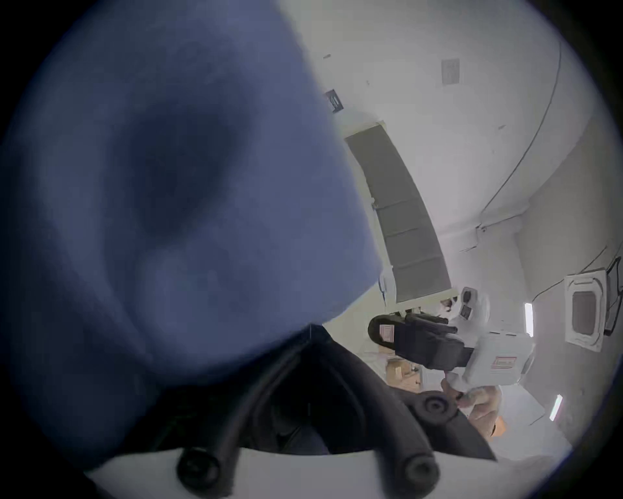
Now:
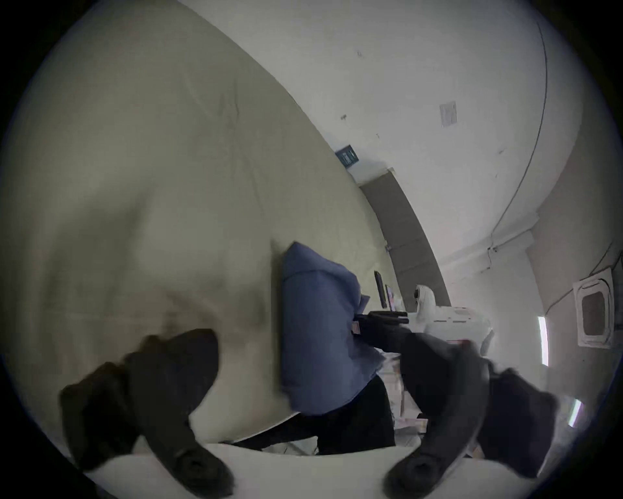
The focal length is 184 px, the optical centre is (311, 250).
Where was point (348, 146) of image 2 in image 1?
[332, 91]
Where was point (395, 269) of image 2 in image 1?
[383, 232]
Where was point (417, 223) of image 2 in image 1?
[410, 180]
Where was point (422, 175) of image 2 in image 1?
[416, 136]
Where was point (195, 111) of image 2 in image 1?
out of view
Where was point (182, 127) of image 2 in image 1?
out of view
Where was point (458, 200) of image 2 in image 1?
[452, 170]
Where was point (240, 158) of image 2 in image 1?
out of view
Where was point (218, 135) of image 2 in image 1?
out of view
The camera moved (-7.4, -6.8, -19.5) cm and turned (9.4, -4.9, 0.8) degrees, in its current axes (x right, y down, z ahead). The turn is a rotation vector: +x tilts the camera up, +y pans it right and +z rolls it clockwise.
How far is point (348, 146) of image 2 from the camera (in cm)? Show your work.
Match in image 1: (332, 91)
Lens distortion: too large to triangulate
Depth by eye ≈ 116.0 cm
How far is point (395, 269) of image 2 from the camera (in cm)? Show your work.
Match in image 1: (383, 232)
Lens distortion: small
Without the rotation = (383, 232) rotated by (-9.4, 4.9, -0.8) degrees = (402, 261)
Shift in y = 261 - 269 = -8 px, too small to triangulate
Depth by eye ≈ 103.9 cm
